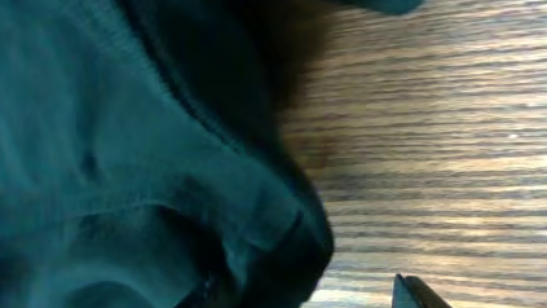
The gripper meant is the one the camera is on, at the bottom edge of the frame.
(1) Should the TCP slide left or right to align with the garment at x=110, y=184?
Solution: left
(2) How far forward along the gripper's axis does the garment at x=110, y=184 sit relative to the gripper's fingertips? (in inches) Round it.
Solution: approximately 2 inches
